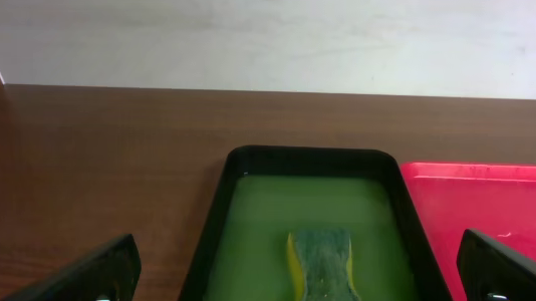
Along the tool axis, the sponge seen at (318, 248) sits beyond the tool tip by 12.8 cm.
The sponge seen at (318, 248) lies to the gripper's right.
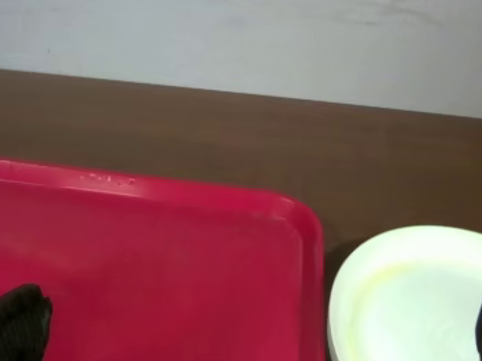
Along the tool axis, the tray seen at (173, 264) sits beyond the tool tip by 19.5 cm.
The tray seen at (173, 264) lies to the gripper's left.
